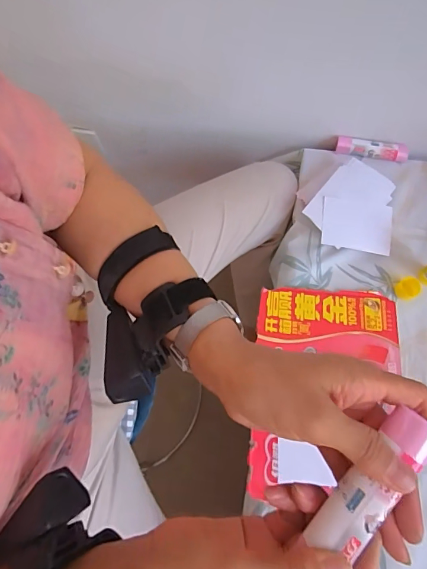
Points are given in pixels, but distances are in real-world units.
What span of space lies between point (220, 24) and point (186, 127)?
0.815 feet

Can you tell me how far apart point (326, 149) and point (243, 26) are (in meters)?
0.283

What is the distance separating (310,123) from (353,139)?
0.080 m

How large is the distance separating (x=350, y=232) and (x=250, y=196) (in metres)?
0.167

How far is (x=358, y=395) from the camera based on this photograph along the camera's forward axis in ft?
0.829

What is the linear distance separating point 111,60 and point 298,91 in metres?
0.293

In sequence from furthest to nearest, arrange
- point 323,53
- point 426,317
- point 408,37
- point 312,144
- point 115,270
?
point 312,144 → point 426,317 → point 323,53 → point 408,37 → point 115,270

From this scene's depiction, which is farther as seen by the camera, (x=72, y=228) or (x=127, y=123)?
(x=127, y=123)

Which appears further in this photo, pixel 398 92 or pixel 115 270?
pixel 398 92

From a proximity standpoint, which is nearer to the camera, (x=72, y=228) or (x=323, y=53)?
(x=72, y=228)

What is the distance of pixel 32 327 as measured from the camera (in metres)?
0.268

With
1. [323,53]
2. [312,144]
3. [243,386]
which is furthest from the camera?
[312,144]

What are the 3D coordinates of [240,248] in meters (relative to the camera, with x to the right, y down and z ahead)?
(0.047, -0.068, 0.640)

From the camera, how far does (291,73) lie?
0.528m

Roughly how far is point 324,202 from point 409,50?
0.237 m

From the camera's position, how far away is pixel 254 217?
62.6 centimetres

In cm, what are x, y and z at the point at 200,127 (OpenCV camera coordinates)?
(-2.3, -30.0, 69.5)

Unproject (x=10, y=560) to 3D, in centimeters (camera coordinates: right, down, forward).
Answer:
(-12.9, 17.2, 29.0)

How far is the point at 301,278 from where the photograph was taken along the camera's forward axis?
23.76 inches

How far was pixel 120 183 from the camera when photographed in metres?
0.347

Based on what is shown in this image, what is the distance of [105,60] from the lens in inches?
22.38

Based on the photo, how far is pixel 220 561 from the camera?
0.797 feet

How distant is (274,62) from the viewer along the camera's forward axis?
513 mm
